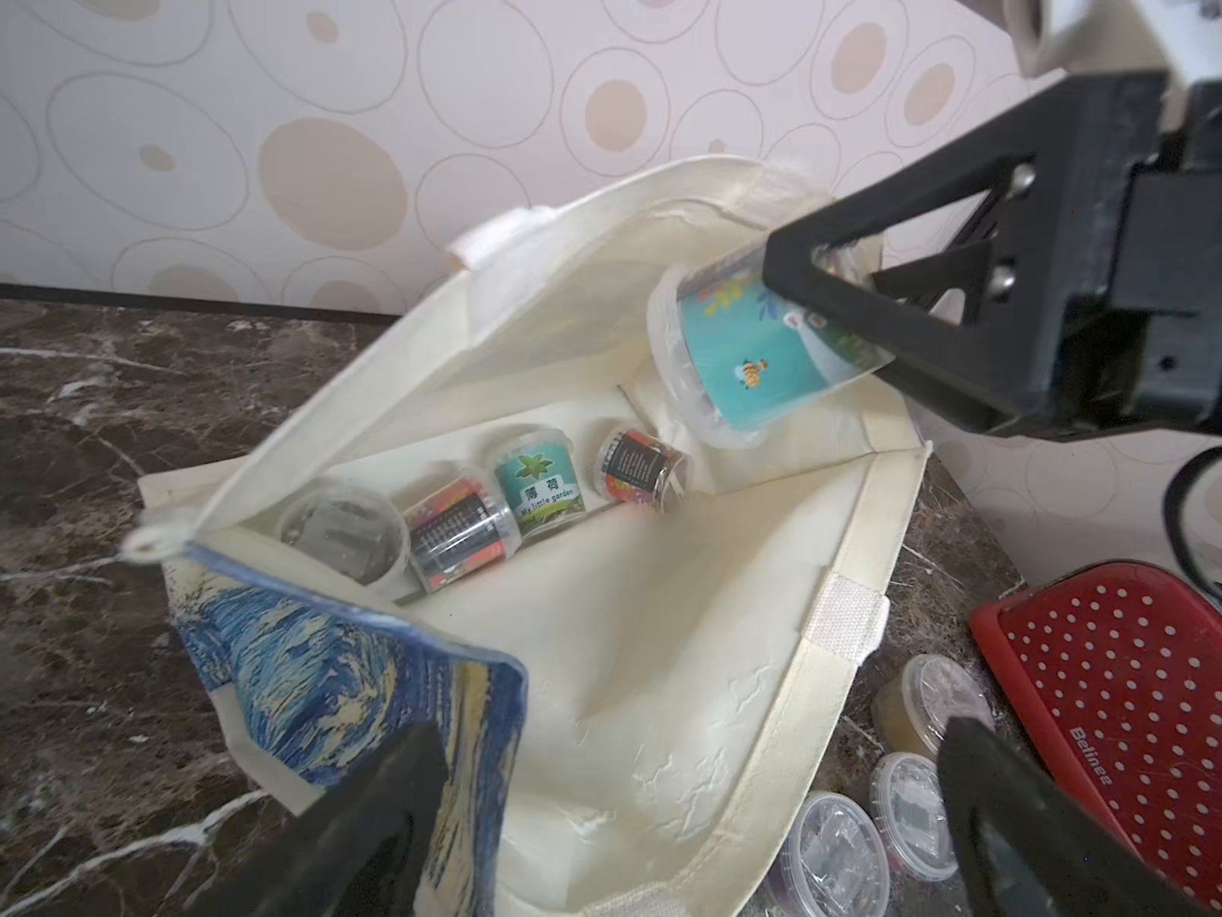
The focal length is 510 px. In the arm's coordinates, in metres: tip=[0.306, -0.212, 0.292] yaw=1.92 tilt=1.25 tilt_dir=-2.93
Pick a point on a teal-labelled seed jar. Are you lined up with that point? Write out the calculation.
Teal-labelled seed jar: pixel (746, 349)
Spot straight below the gripper: (496, 898)
Error right in the image ≈ 0.014 m
Error up in the image ≈ 0.108 m
Image right, in the arm's axes = (cos(yaw), sin(yaw)) = (cos(1.92), sin(1.92)) = (-0.342, 0.940)
Image up, in the arm's axes = (-sin(yaw), cos(yaw)) = (-0.940, -0.342)
Move = error right * image right + error up * image up = 0.014 * (-0.342, 0.940) + 0.108 * (-0.940, -0.342) = (-0.106, -0.024) m
Target = tip + move = (0.306, -0.212) + (-0.106, -0.024) = (0.200, -0.236) m
Length of the move = sqrt((-0.106)^2 + (-0.024)^2) = 0.109 m
Lined up (within 0.02 m)? 0.109 >= 0.02, so no
